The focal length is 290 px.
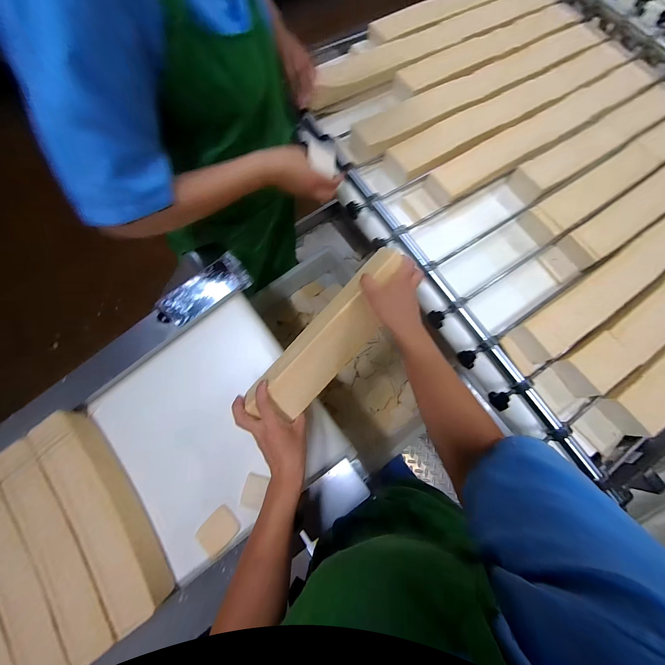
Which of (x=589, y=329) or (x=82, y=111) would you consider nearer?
(x=82, y=111)

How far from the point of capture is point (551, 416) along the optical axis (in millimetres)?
492

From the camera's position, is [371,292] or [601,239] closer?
[371,292]

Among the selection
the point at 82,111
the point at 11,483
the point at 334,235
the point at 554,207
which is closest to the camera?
the point at 82,111

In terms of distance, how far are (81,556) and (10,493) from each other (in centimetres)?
18.5

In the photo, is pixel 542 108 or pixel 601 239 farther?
pixel 542 108

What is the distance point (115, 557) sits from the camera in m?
0.47

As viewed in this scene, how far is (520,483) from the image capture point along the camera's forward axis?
0.26m

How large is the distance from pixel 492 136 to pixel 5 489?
1.20 meters

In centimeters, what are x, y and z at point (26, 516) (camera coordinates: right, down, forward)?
(-53.1, 31.9, 50.0)

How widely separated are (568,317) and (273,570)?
0.63m

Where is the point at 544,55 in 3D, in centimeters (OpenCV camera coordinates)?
(54.2, -70.9, 73.8)

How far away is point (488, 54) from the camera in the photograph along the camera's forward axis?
742mm

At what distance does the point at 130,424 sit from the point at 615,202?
1.10m

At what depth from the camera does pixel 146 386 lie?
1.917ft

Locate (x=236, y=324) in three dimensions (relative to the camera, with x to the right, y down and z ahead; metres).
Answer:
(-0.206, -0.018, 0.621)

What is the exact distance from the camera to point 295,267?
99.1 centimetres

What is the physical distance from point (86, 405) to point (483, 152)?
1002 millimetres

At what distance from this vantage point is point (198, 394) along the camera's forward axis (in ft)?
2.00

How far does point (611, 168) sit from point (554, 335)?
44.2 centimetres

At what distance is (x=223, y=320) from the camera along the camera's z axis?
24.32 inches

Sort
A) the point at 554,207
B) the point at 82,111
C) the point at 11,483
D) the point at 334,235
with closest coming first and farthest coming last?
the point at 82,111, the point at 11,483, the point at 554,207, the point at 334,235

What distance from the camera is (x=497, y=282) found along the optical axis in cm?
60.8
